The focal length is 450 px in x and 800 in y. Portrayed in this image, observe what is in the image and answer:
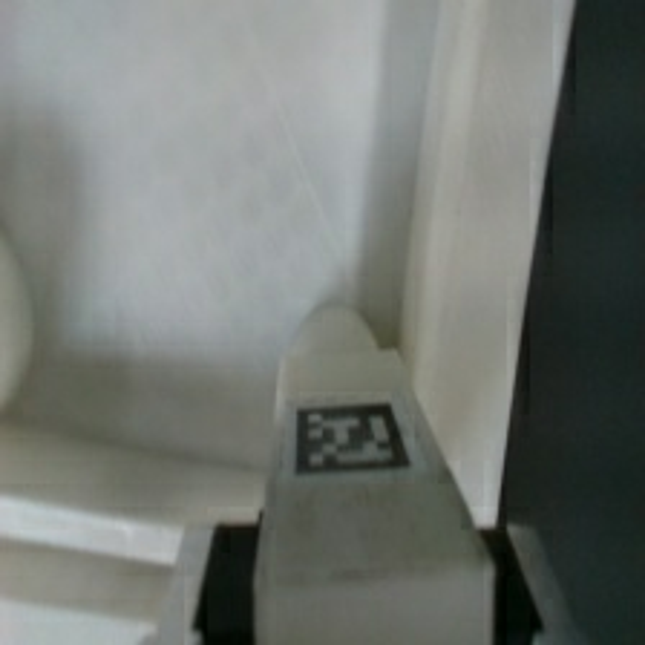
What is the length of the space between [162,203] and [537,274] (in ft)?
0.38

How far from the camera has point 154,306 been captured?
140 millimetres

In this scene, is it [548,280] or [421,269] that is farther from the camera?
[548,280]

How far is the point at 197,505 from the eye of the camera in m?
0.13

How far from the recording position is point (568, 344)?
0.15 m

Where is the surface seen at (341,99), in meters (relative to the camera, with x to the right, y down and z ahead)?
(0.004, -0.036, 0.134)

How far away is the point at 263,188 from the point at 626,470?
13.2cm

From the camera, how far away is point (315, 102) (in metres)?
0.13

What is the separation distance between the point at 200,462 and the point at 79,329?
4.3cm

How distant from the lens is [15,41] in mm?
131

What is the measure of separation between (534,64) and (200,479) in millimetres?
111

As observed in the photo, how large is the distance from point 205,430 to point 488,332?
0.09m

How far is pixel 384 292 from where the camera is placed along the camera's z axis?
140mm

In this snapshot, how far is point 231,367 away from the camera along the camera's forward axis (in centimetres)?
14.3

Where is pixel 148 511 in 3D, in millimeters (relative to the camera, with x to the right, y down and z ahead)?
(-49, 30, 124)

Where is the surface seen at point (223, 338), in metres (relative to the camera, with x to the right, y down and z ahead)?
(-0.032, 0.004, 0.141)

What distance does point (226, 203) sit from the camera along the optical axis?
13.7cm

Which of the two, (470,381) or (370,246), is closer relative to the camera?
(470,381)

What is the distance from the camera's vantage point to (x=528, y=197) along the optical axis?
0.366 ft

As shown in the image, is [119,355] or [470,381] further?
[119,355]

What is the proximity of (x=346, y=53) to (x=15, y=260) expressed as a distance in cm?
10.5
